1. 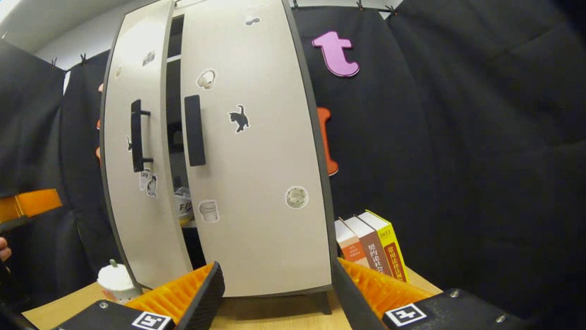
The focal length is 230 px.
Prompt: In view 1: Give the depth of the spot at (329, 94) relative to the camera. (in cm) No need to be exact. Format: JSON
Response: {"result_cm": 91}

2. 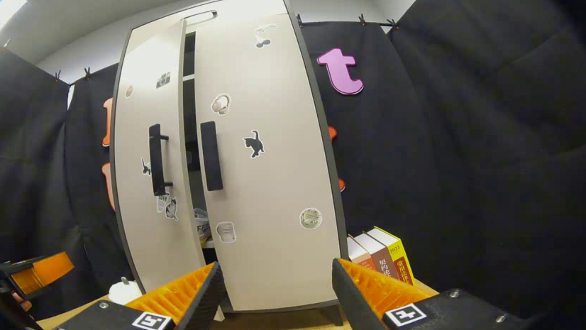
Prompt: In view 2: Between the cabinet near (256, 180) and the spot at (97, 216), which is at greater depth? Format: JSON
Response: {"result": "spot at (97, 216)"}

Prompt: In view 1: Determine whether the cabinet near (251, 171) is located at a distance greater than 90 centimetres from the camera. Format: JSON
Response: {"result": false}

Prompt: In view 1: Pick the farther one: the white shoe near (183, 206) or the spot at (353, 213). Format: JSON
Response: {"result": "spot at (353, 213)"}

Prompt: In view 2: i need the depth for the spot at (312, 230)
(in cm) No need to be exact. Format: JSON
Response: {"result_cm": 45}

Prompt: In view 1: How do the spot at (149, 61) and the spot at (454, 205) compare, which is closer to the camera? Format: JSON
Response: {"result": "spot at (149, 61)"}

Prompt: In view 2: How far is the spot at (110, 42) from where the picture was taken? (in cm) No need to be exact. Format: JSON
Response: {"result_cm": 115}

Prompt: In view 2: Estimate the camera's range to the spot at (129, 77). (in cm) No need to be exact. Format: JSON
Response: {"result_cm": 46}

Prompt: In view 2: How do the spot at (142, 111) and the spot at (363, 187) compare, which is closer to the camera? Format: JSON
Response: {"result": "spot at (142, 111)"}

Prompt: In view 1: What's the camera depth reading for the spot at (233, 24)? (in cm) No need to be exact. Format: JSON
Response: {"result_cm": 44}

